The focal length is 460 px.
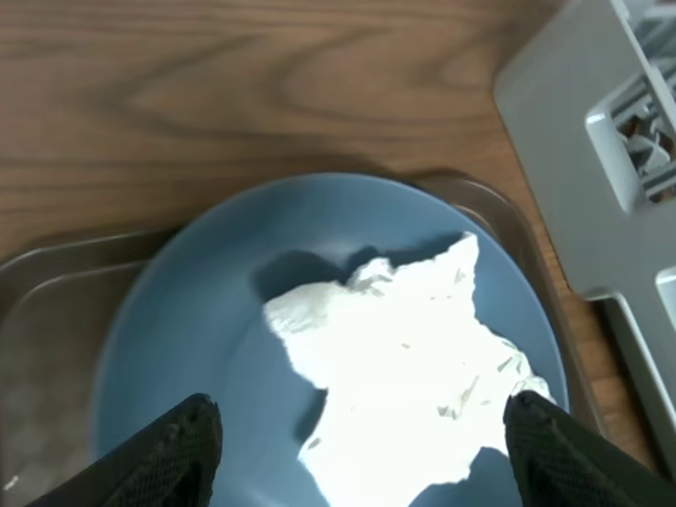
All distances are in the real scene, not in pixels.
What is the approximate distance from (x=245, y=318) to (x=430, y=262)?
0.099 m

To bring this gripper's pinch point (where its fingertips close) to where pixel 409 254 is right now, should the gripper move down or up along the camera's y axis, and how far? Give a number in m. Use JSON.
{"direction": "up", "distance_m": 0.034}

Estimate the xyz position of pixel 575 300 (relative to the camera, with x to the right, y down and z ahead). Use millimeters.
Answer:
(151, 30, 283)

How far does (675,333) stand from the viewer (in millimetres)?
228

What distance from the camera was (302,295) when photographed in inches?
8.67

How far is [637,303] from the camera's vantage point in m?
0.244

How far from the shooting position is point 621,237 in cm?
24.7

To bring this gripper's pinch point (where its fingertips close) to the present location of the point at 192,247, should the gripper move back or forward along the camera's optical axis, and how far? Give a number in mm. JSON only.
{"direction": "forward", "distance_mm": 101}

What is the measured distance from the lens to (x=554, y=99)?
10.80 inches

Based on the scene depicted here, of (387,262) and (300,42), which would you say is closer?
(387,262)

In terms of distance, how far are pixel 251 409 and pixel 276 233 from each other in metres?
0.087

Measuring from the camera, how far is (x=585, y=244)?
0.270m

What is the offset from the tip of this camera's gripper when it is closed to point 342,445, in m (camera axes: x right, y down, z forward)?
(-0.001, 0.052, 0.108)

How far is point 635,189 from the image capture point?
0.781 ft

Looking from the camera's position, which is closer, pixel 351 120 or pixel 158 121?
pixel 158 121

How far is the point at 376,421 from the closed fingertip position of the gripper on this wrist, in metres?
0.117

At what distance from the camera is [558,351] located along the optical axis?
214 millimetres

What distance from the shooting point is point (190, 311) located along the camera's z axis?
20.8cm

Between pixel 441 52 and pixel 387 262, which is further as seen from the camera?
pixel 441 52

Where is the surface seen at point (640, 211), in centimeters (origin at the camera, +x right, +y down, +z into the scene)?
(16.2, -2.2, 23.6)

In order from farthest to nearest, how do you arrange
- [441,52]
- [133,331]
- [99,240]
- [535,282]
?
[441,52], [535,282], [99,240], [133,331]

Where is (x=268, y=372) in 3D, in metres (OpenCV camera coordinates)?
(-0.035, 0.060, 0.231)

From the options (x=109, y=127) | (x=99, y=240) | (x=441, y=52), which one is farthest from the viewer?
(x=441, y=52)

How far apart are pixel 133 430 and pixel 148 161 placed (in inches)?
5.54

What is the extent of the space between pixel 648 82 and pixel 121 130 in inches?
10.85

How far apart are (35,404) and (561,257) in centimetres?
29.7

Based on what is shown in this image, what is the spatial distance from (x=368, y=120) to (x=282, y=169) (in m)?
0.067
